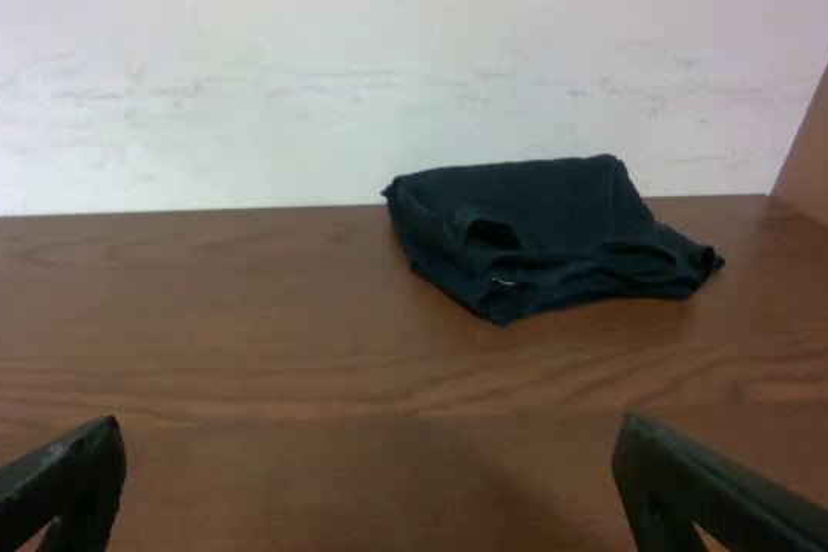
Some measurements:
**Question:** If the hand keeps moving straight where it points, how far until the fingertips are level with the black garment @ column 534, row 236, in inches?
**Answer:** 13.8 inches

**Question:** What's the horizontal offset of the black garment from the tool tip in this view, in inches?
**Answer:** Right 5.9 inches

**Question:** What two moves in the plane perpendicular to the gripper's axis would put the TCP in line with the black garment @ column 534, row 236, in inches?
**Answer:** Right 5.9 inches and down 3.3 inches

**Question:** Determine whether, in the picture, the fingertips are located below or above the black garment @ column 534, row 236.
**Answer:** Below

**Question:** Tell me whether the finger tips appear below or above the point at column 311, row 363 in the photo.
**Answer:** Below

